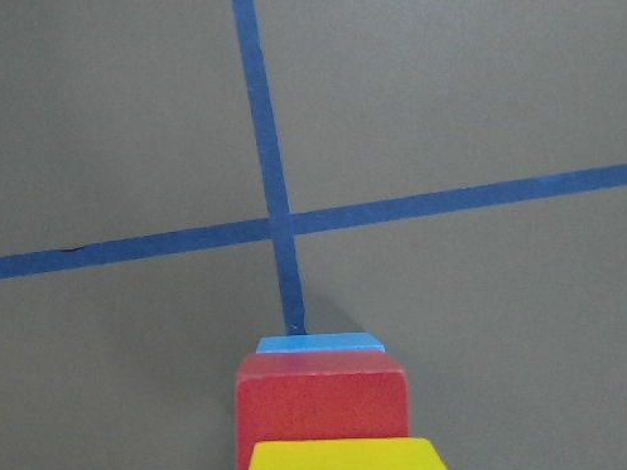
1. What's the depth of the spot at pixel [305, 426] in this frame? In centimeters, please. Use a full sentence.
From the lens, the spot at pixel [305, 426] is about 17 cm away.
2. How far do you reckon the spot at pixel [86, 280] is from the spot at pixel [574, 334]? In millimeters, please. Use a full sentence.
Measured in 3D, the distance from the spot at pixel [86, 280] to the spot at pixel [574, 334] is 224 mm.
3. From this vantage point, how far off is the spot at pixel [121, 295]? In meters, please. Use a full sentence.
From the lens, the spot at pixel [121, 295] is about 0.26 m away.
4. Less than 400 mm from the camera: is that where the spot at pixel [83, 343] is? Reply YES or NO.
YES
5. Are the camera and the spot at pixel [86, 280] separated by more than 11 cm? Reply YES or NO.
YES
